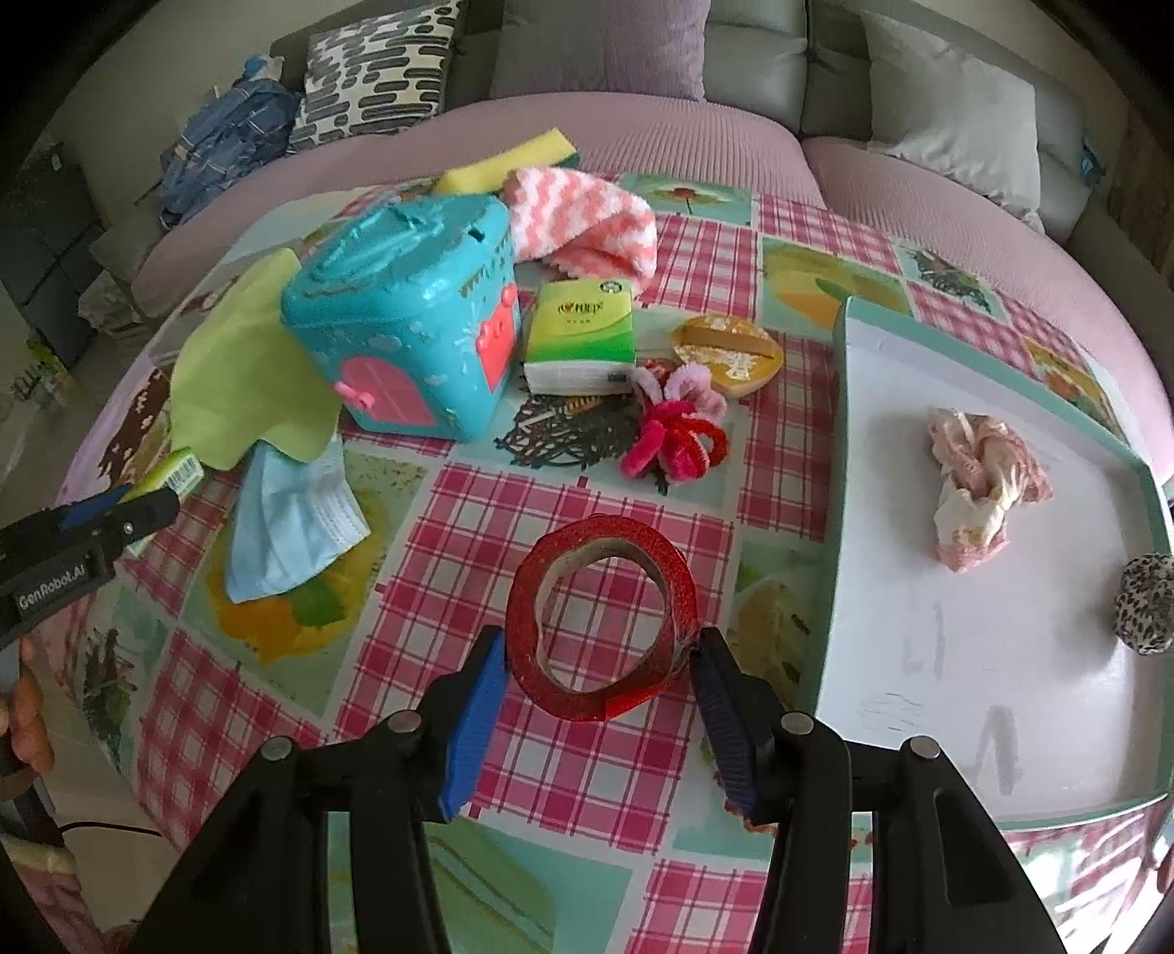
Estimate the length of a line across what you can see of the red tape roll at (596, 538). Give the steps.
True size ~ 5.3 cm
Edges: (555, 530), (641, 702)
Apparent size = sqrt((641 - 555)**2 + (702 - 530)**2) = 192 px
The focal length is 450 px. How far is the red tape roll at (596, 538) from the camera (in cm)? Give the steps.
Depth = focal length * true size / apparent size = 450 * 5.3 / 192 = 12.4 cm
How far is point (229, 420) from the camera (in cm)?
16.5
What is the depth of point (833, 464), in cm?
17.0
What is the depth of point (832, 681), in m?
0.14
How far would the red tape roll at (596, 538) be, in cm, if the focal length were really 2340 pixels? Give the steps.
Depth = focal length * true size / apparent size = 2340 * 5.3 / 192 = 64.6 cm
